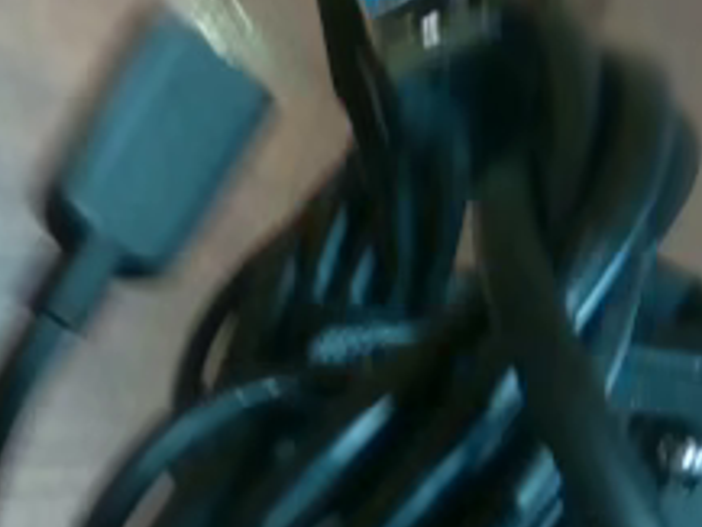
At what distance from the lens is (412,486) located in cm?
12.8

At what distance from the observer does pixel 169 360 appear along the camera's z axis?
1.504 feet

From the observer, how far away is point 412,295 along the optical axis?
0.15 meters

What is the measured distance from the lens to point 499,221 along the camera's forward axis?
0.13m

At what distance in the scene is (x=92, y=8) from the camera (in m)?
0.36

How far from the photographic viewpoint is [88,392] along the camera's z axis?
40.6cm

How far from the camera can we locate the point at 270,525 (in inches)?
4.94

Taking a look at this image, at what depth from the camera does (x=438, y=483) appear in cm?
12.8

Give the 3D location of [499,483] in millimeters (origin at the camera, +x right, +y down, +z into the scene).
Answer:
(17, 26, 129)

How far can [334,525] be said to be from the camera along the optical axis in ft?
0.42

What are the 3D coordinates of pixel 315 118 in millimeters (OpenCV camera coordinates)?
(-20, -70, 528)
